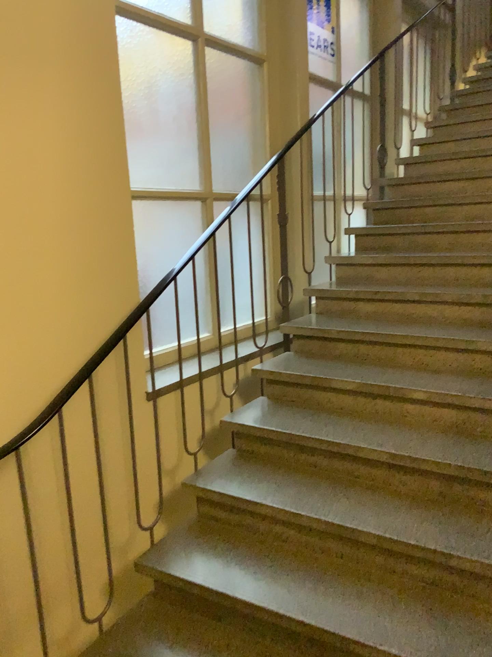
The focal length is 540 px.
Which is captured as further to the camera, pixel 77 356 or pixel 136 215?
pixel 136 215

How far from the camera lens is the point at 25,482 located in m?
1.97

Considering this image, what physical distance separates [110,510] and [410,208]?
2.66 meters

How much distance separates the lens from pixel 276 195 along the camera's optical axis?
306 centimetres

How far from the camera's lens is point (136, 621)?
193 cm

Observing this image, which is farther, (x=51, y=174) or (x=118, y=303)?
(x=118, y=303)

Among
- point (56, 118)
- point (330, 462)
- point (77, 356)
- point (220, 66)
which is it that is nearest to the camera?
point (56, 118)

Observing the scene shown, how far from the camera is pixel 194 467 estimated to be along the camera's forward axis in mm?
2814

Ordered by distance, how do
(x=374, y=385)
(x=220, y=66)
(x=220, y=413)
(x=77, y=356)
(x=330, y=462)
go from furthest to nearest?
(x=220, y=66) > (x=220, y=413) > (x=374, y=385) > (x=330, y=462) > (x=77, y=356)

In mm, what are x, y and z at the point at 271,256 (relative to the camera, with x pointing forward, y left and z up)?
(3020, -148, 359)

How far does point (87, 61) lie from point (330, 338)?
171 cm

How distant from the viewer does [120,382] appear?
225cm

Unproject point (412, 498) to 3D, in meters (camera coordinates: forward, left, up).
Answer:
(2.05, -0.63, -0.66)

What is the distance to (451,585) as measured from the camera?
1779mm

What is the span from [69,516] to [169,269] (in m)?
1.30

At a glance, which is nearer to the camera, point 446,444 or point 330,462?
point 446,444

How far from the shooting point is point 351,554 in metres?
1.93

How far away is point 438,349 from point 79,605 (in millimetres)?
1859

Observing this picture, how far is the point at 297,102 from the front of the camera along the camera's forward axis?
3502 mm

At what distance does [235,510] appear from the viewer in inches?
86.3

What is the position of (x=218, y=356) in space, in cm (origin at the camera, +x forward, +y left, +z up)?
(266, 13, -17)

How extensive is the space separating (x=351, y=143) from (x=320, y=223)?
1.05 m

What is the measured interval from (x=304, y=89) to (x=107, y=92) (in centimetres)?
181
